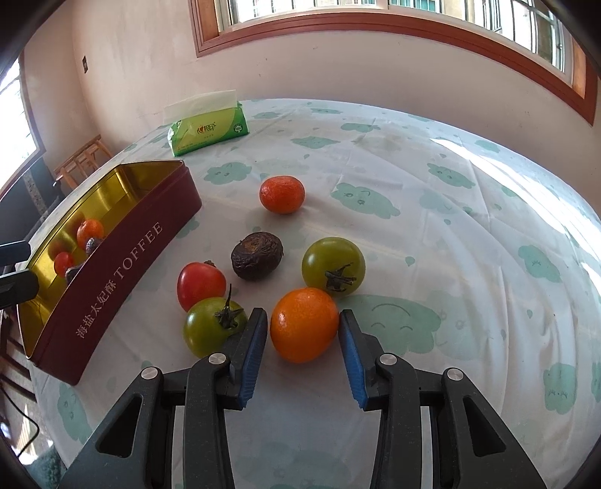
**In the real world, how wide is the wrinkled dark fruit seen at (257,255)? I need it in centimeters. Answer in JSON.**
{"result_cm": 3.6}

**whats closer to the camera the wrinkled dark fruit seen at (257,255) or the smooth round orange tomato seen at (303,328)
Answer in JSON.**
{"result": "smooth round orange tomato"}

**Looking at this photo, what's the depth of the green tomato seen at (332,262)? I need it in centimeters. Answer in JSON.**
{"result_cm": 12.4}

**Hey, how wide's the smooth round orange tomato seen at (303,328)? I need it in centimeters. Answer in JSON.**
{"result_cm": 3.3}

